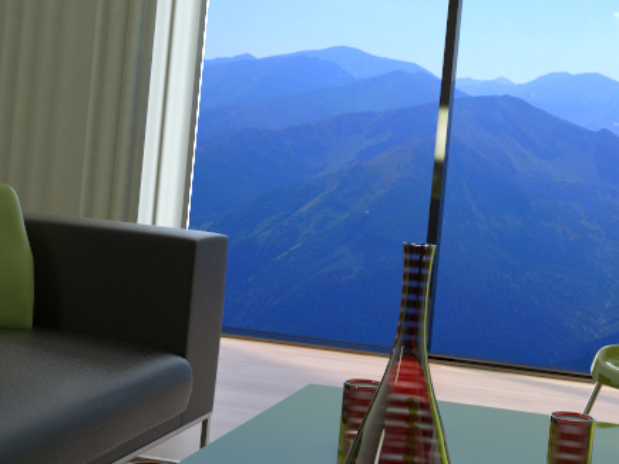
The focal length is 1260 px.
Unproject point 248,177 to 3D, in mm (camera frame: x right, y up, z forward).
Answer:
(-545, 497, 11421)

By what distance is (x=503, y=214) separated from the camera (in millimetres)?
11380

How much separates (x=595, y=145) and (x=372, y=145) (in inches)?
79.6

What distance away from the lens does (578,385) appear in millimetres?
5086

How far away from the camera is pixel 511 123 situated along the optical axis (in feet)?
37.2

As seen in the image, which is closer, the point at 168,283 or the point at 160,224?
the point at 168,283

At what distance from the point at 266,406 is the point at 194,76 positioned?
5.81 feet

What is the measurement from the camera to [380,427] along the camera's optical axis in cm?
182

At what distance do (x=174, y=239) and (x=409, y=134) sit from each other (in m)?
8.48

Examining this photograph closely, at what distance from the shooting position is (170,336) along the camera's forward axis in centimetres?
315

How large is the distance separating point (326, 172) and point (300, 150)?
1.02 ft

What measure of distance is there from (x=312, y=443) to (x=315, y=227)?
365 inches

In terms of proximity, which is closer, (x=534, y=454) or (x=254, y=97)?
(x=534, y=454)

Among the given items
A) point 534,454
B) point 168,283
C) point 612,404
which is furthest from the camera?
point 612,404

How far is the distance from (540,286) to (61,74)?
668cm

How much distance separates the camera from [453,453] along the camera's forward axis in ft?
7.48

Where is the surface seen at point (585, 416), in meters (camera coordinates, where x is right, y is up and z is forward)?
(0.47, -0.31, 2.12)

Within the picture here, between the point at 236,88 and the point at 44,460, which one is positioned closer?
the point at 44,460

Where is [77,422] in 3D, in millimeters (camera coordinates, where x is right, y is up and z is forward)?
(-442, -362, 2488)

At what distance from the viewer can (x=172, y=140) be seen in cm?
547

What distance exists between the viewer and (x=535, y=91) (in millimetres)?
11262

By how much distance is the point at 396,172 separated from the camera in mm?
11499

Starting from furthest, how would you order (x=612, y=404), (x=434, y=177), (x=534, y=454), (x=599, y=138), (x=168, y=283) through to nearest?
(x=599, y=138)
(x=434, y=177)
(x=612, y=404)
(x=168, y=283)
(x=534, y=454)
